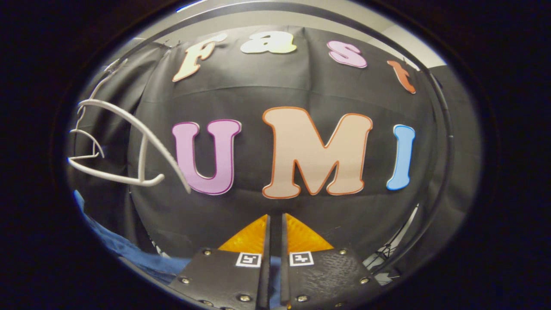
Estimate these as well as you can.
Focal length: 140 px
[request] The surface at <188, 209> is how far from the camera? Tell me briefly.
[reply] Looks like 41.1 cm.
[request] How far apart, point to point, are the surface at <211, 132> and the surface at <266, 202>? Answer in a sentence.
[reply] It comes to 29.9 cm.
[request] The surface at <188, 209> and the surface at <278, 207>: distance? Answer in a sentence.
[reply] My estimate is 34.3 cm.
[request] Give me the direct distance from the surface at <256, 209> to the surface at <199, 238>. Tell me briefly.
[reply] ~33.2 cm
[request] The surface at <199, 238> is how far from the camera? Tell me briefly.
[reply] Depth: 42.6 cm.
[request] What's the distance from my viewpoint to the surface at <256, 209>? Answer in a sentence.
[reply] I'd estimate 41.5 cm.
